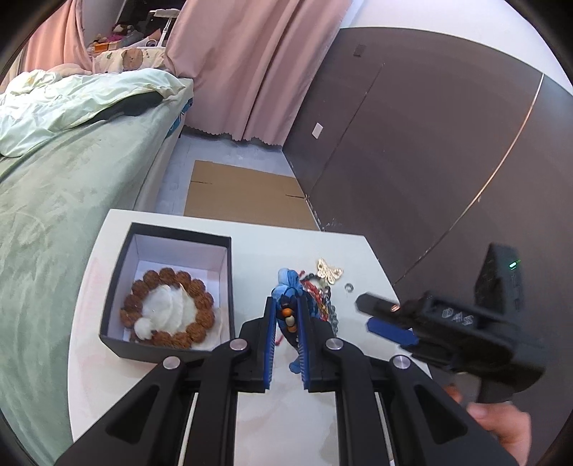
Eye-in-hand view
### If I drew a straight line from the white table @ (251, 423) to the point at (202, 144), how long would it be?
160.3cm.

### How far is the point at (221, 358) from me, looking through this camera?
7.0cm.

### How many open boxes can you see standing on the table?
Just one.

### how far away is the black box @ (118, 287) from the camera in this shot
14.5cm.

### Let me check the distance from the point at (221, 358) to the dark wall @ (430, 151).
81.8cm.

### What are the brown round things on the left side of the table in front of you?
They are large brown beads arranged in a loop, like a necklace.

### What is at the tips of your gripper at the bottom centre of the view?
A bunch of thin blue strands or beads is at the gripper's tips.

